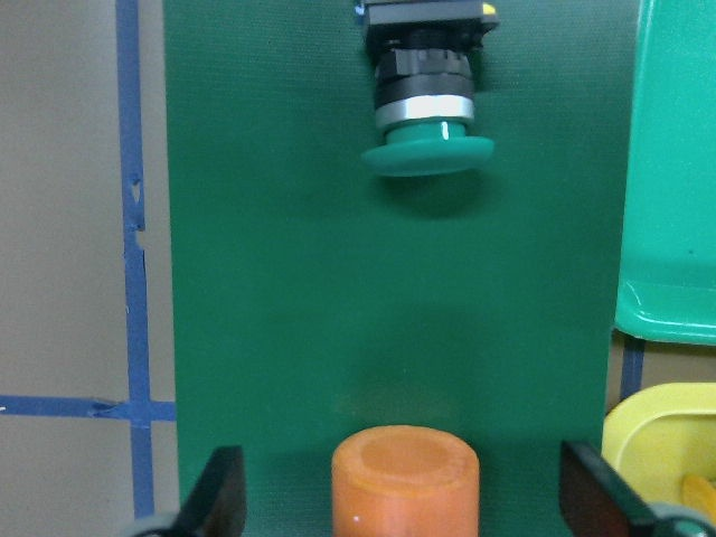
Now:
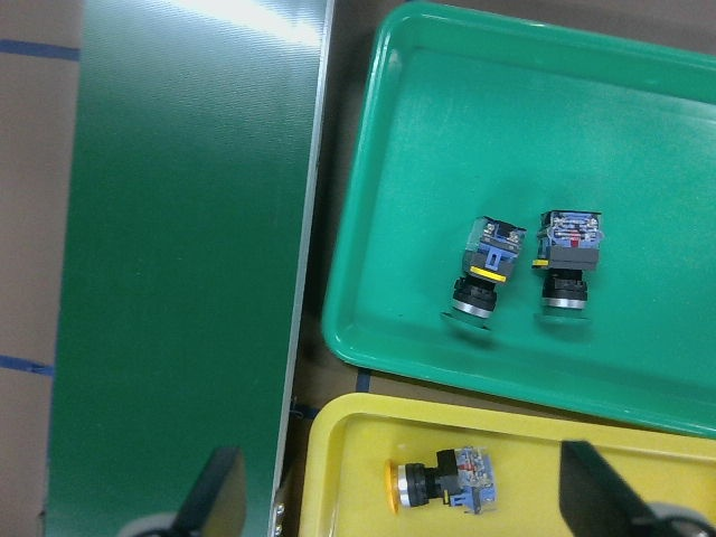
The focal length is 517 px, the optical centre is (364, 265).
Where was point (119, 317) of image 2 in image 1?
[285, 310]
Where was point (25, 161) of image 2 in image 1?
[30, 68]
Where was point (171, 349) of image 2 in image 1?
[391, 357]
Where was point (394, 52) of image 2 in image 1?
out of view
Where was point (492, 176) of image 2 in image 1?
out of view
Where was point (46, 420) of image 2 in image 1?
[129, 487]
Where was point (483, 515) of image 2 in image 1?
out of view
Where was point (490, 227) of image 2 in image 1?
out of view
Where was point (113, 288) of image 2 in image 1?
[269, 257]
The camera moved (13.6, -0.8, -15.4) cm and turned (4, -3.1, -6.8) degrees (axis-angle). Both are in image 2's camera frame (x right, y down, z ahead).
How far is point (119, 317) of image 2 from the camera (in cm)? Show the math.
In image 1: (285, 310)
Lens distortion: small
Without the rotation = (285, 310) rotated by (-4, 3.1, 6.8) degrees = (306, 338)
Shift in x = 306 - 119 = 187 px
Pixels from centre = 306 - 364 = -58 px
Depth = (focal length · move right - pixels from centre · move ahead) / shift = (517 · 13.6 - (-58) · (-15.4)) / 187 = (7031.2 - 893.2) / 187 = 6138 / 187 = 32.8 cm
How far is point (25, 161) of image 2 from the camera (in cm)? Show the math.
In image 1: (30, 68)
Lens distortion: small
Without the rotation = (30, 68) rotated by (-4, 3.1, 6.8) degrees = (98, 80)
Shift in y = 80 - 161 = -81 px
Pixels from centre = 80 - 265 = -185 px
Depth = (focal length · move down - pixels from centre · move ahead) / shift = (517 · (-0.8) - (-185) · (-15.4)) / (-81) = (-413.6 - 2849) / (-81) = -3262.6 / (-81) = 40.3 cm
